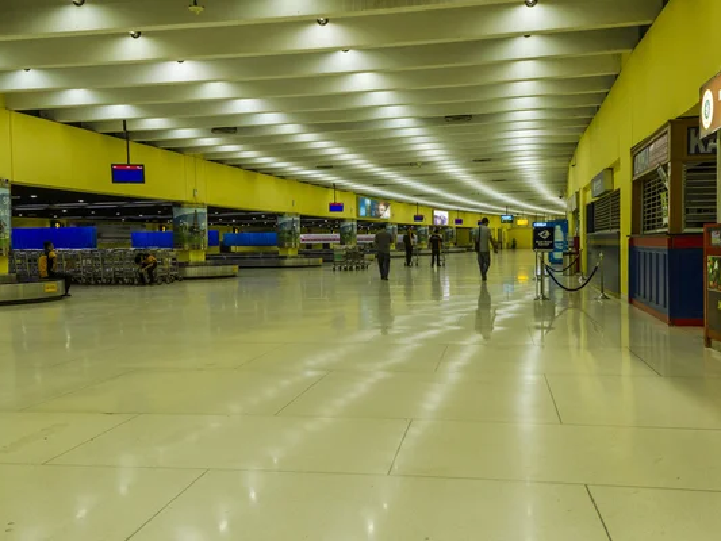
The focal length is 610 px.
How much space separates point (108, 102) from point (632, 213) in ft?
41.4

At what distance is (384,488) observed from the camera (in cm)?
309

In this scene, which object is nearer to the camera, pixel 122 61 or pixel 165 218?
pixel 122 61

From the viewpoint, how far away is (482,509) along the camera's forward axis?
112 inches

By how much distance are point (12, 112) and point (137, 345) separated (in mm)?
11619

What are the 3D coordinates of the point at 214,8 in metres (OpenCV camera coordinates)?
(-2.32, -4.16, 9.79)

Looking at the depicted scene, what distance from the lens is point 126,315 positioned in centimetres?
1148

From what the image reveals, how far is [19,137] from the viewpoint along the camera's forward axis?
53.8ft

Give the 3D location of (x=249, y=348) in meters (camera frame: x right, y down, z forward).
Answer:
(-1.33, 0.94, 7.40)

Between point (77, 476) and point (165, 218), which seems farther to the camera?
point (165, 218)

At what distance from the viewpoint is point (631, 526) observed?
2.63 metres

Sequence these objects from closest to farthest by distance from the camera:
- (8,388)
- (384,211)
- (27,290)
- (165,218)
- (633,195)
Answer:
(8,388)
(633,195)
(27,290)
(165,218)
(384,211)

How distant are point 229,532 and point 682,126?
850 cm

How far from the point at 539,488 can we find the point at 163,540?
1.79 meters

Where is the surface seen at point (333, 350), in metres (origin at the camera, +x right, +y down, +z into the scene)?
(-0.31, 0.93, 7.08)

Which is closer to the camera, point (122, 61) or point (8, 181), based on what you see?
point (122, 61)

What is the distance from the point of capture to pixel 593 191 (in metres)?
17.3

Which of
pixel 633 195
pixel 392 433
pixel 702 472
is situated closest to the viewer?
pixel 702 472

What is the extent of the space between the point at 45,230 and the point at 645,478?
24.7 m

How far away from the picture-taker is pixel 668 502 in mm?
2859

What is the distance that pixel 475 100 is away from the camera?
16.0m

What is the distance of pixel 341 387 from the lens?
5299mm

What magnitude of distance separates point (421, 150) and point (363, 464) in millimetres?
21916
